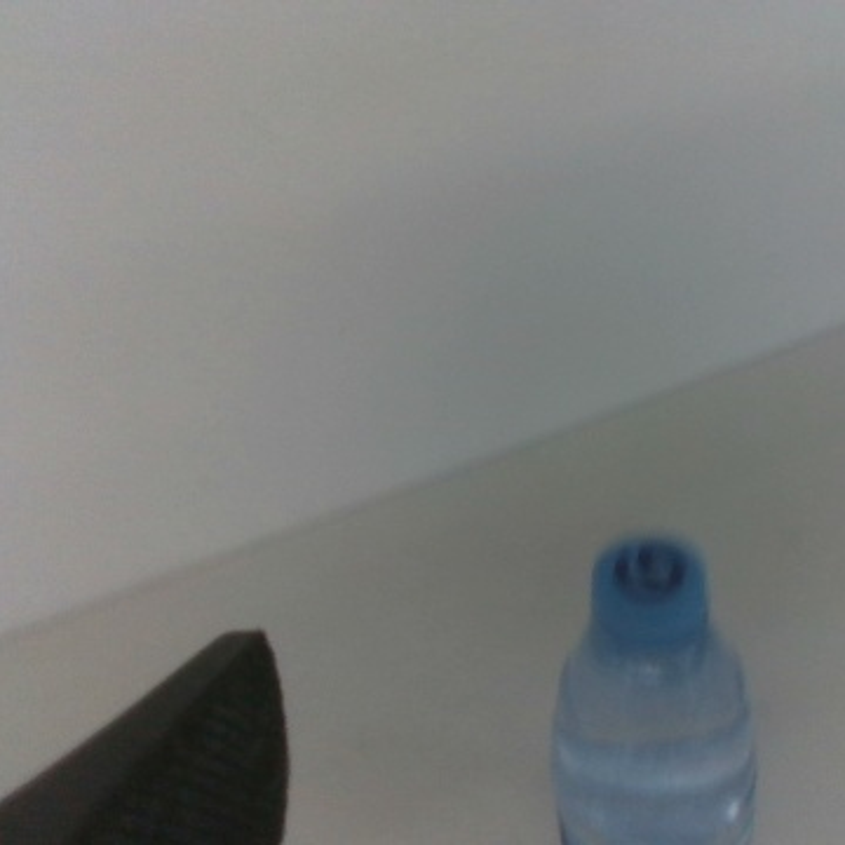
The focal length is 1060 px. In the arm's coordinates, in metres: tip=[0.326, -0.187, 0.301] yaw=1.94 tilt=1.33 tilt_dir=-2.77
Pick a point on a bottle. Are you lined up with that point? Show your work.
Bottle: pixel (649, 681)
Going straight down, the gripper lands: below the image
Gap right in the image ≈ 0.012 m
Gap up in the image ≈ 0.135 m
Image right, in the arm's axes = (cos(yaw), sin(yaw)) = (cos(1.94), sin(1.94)) = (-0.361, 0.933)
Image up, in the arm's axes = (-sin(yaw), cos(yaw)) = (-0.933, -0.361)
Move = gap right × image right + gap up × image up = 0.012 × (-0.361, 0.933) + 0.135 × (-0.933, -0.361) = (-0.130, -0.038) m
Target = tip + move = (0.326, -0.187) + (-0.130, -0.038) = (0.196, -0.225) m
Distance to move = √((-0.130)² + (-0.038)²) = 0.135 m
Lined up (within 0.02 m)? 0.135 ≥ 0.02, so no
